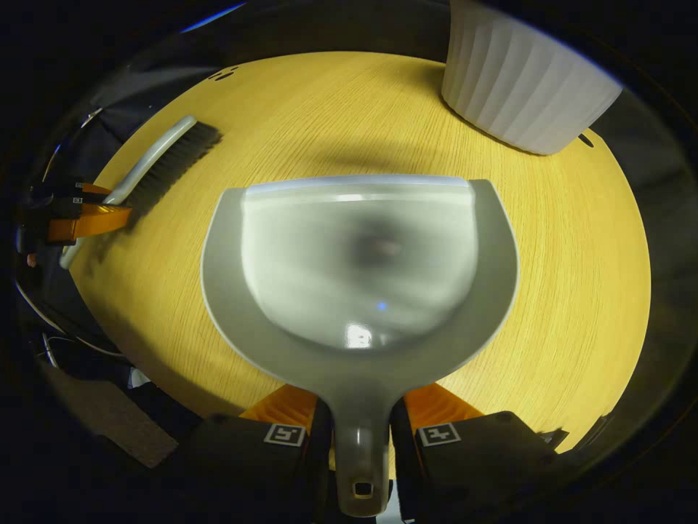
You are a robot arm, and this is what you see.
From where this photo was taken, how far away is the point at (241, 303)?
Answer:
5.8 in
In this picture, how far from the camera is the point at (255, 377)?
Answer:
5.9 in
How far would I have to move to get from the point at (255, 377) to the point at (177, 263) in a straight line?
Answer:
5.6 in
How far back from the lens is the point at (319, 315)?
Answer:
6.1 in
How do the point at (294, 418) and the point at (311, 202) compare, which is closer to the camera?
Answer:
The point at (294, 418)
